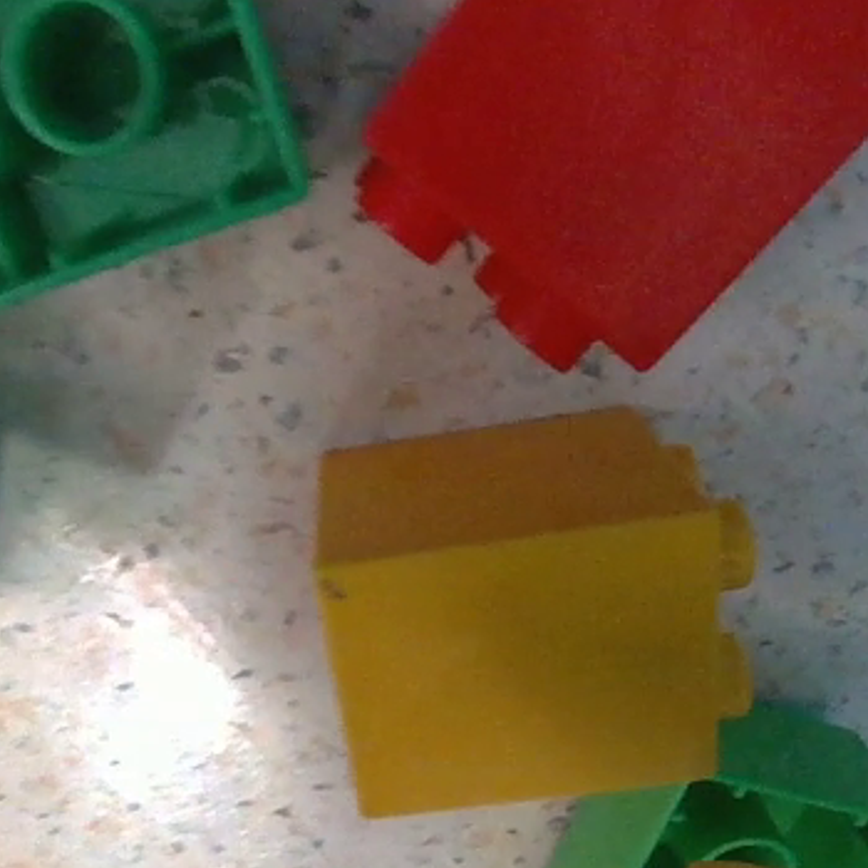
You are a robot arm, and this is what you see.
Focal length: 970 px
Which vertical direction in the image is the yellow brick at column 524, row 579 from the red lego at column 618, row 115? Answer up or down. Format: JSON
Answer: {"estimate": "down"}
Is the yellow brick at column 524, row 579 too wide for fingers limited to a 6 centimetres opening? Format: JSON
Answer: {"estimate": false}
